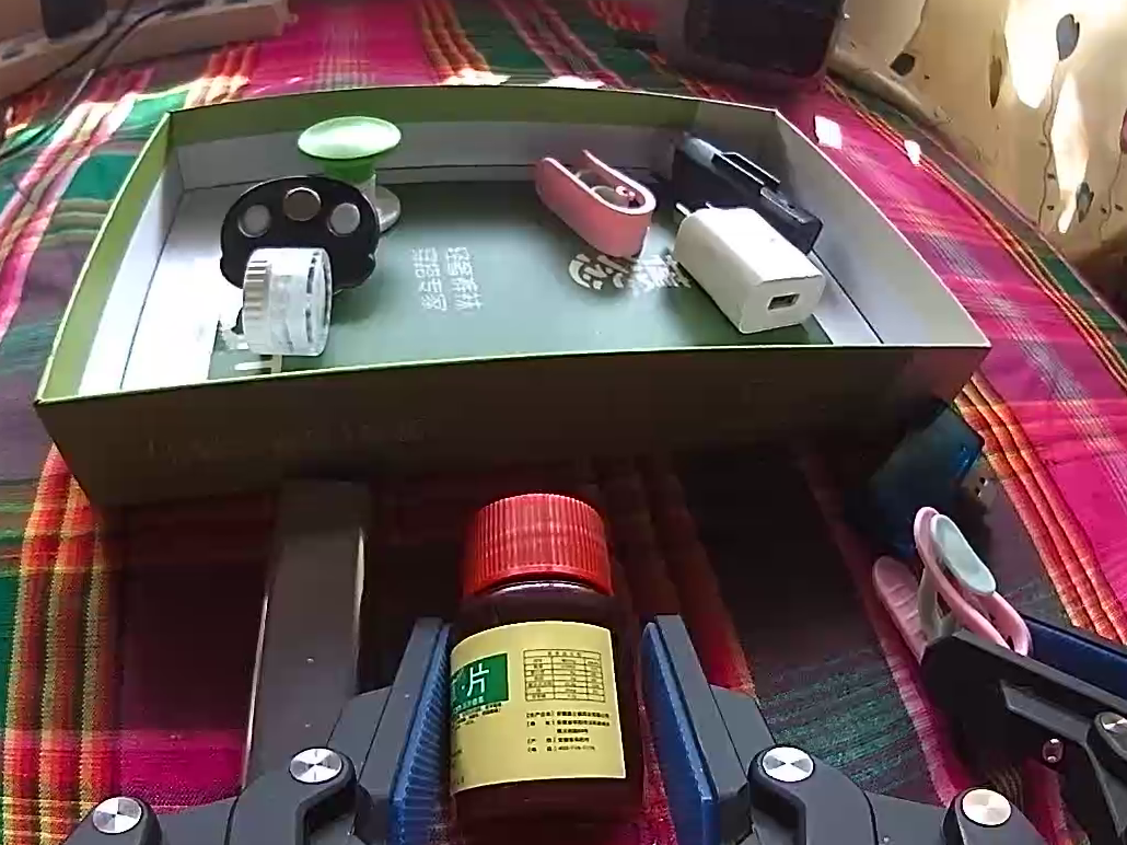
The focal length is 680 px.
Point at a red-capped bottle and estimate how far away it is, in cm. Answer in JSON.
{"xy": [542, 659], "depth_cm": 9.9}
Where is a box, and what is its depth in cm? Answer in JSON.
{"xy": [590, 358], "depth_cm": 13.3}
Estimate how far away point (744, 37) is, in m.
0.341
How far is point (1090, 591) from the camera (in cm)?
15.9
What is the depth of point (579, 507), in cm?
12.2
